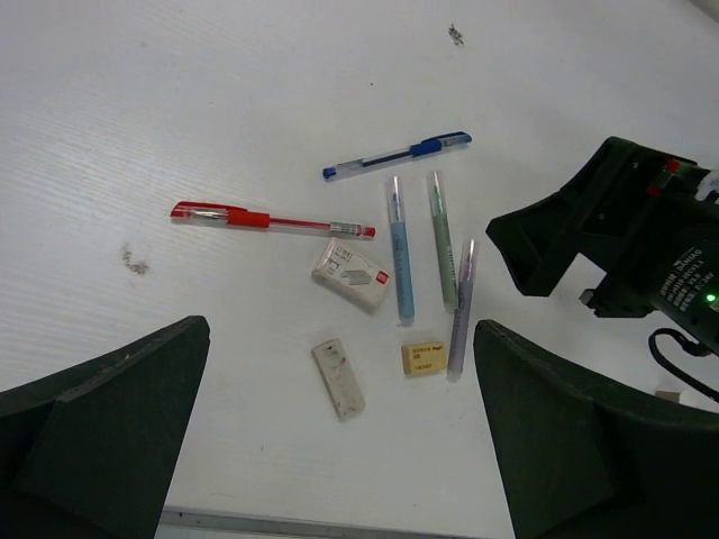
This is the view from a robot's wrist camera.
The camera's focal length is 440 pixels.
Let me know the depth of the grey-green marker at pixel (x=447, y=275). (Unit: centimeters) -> It's about 36.5 cm away.
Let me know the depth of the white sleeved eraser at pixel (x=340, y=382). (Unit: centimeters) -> It's about 31.1 cm away.
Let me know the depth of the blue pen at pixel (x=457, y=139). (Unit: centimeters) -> It's about 39.2 cm away.
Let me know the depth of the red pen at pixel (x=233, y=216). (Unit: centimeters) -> It's about 30.4 cm away.
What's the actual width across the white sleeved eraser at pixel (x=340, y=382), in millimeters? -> Best guess: 21 mm.
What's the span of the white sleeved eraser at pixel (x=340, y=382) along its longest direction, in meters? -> close to 0.056 m
